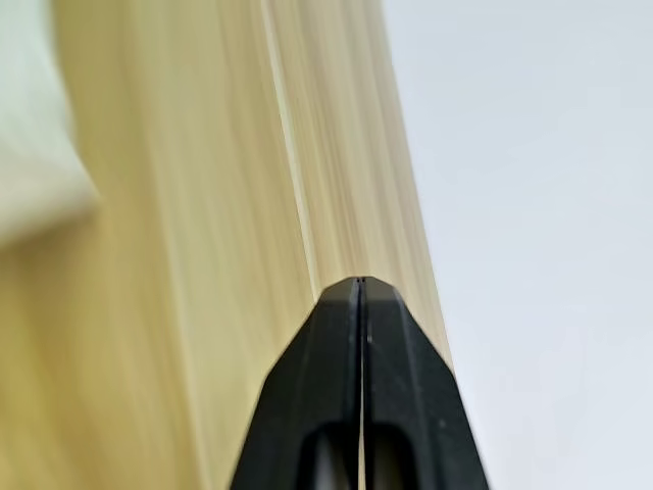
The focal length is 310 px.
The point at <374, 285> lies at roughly 3 in from the camera.
